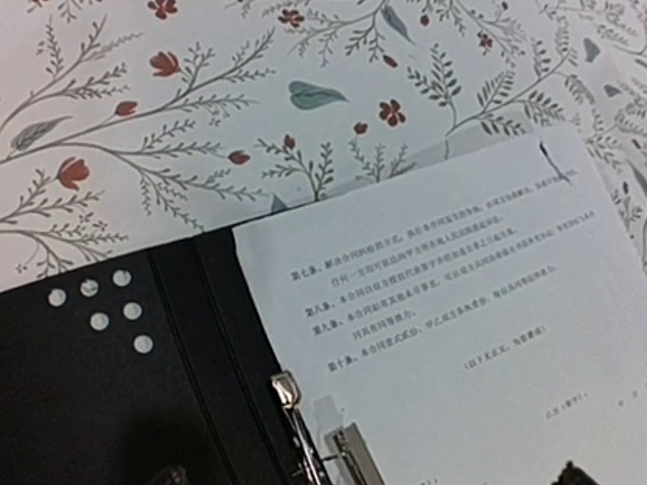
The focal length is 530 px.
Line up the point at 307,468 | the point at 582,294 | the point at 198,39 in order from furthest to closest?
1. the point at 582,294
2. the point at 198,39
3. the point at 307,468

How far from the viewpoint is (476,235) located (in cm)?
28.0

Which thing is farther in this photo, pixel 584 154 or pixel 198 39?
pixel 584 154

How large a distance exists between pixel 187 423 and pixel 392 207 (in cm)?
14.5

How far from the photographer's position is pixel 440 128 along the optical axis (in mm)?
298

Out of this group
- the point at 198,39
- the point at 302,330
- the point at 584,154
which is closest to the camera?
the point at 302,330

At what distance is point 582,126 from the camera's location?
34.2 centimetres

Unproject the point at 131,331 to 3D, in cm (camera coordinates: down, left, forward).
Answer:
(3.8, 8.1, 21.3)

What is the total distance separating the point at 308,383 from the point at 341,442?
0.03 m

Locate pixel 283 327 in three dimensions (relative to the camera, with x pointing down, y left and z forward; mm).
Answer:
(37, 18, 233)

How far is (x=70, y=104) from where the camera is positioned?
0.23m

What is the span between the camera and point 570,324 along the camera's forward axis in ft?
0.93

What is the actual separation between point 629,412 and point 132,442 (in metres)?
0.28

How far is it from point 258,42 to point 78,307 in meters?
0.17

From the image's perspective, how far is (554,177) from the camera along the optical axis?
12.33 inches

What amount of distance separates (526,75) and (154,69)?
0.803 ft

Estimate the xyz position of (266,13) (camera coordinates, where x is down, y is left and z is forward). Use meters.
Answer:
(-0.131, 0.034, 0.284)

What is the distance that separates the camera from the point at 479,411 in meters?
0.25

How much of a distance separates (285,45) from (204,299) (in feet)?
0.48

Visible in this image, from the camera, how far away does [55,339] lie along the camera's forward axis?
201mm

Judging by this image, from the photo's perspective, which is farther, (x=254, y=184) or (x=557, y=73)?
(x=557, y=73)

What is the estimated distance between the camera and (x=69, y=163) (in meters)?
0.23

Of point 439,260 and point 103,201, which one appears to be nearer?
point 103,201
